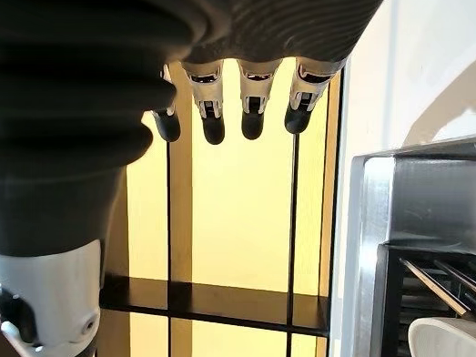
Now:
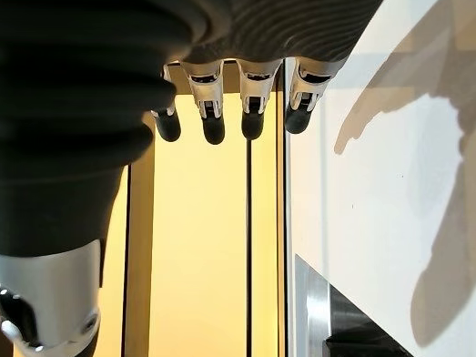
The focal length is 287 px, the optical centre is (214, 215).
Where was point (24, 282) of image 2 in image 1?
on the gripper
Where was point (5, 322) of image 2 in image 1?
on the gripper
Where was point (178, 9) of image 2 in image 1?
on the gripper
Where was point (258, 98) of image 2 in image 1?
on the gripper
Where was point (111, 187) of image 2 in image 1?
on the gripper
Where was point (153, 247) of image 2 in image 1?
[194, 165]
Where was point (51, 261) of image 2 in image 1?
on the gripper
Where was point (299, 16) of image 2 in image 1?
on the gripper
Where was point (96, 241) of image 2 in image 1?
on the gripper
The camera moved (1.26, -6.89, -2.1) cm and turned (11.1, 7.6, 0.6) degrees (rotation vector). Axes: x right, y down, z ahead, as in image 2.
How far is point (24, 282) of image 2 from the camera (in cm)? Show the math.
In image 1: it moves with the camera, so can't triangulate
Depth: about 6.1 cm
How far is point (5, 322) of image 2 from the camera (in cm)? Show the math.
In image 1: it moves with the camera, so can't triangulate
Depth: about 6.7 cm
